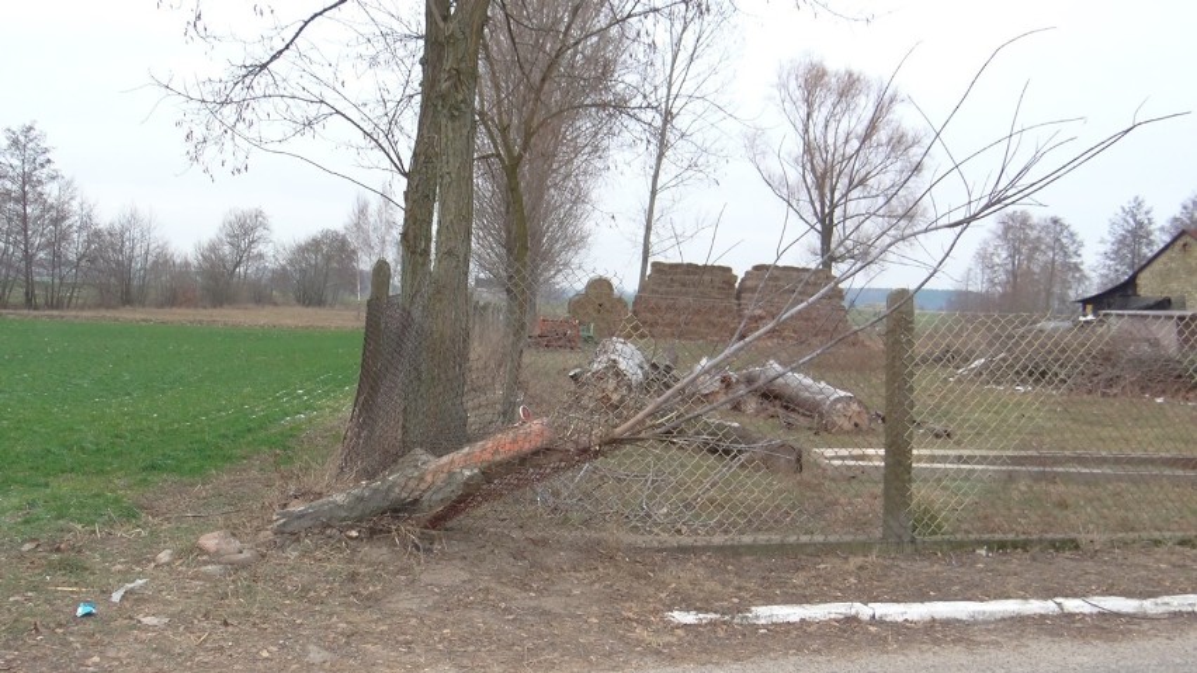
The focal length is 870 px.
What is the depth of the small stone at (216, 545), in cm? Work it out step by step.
Edges: (196, 547), (239, 541)
Real size ≈ 22.3 cm
Size in the image = √((239 − 196)² + (547 − 541)²) = 43 px
Distance = focal length × real size ÷ size in the image = 870 × 22.3 ÷ 43 = 451.2 cm
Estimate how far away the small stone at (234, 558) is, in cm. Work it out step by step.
Edges: (219, 563), (259, 553)
Real size ≈ 20.6 cm
Size in the image = √((259 − 219)² + (563 − 553)²) = 41 px
Distance = focal length × real size ÷ size in the image = 870 × 20.6 ÷ 41 = 437.1 cm
